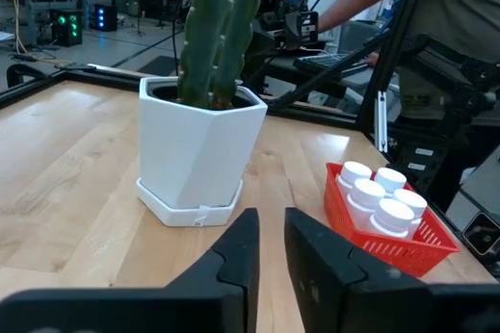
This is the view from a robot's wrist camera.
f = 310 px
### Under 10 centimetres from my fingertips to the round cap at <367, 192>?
No

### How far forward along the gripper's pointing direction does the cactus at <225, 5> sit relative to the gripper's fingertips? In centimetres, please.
21.7 centimetres

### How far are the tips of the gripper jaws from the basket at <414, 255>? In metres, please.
0.295 metres

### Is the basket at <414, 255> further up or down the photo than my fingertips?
Down

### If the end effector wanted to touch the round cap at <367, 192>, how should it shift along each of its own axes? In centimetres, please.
Right 13.2 centimetres, down 9.6 centimetres and forward 22.1 centimetres

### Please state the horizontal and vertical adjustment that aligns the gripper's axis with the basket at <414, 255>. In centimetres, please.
Right 17.6 centimetres and down 15.1 centimetres

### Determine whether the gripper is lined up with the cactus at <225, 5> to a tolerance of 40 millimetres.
No

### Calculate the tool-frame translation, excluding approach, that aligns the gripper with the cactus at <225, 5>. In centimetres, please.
Left 2.4 centimetres and up 9.4 centimetres

